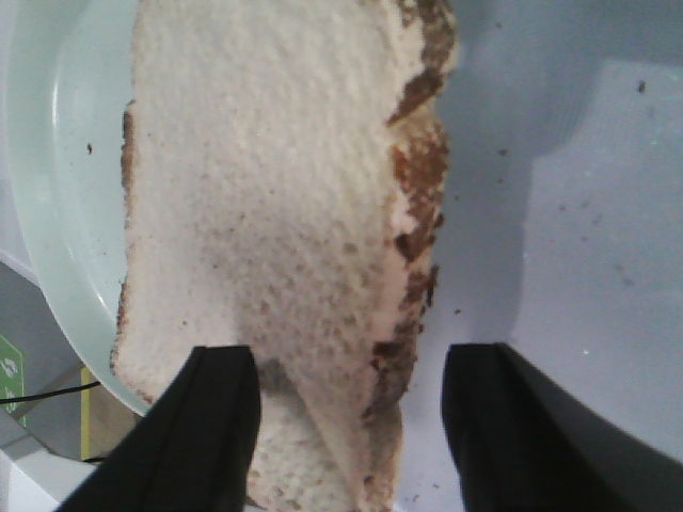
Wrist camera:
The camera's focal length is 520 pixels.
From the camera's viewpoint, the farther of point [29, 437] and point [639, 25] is point [29, 437].
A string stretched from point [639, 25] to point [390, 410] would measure 9.7 centimetres.
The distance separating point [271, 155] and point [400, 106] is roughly 3.5 centimetres.
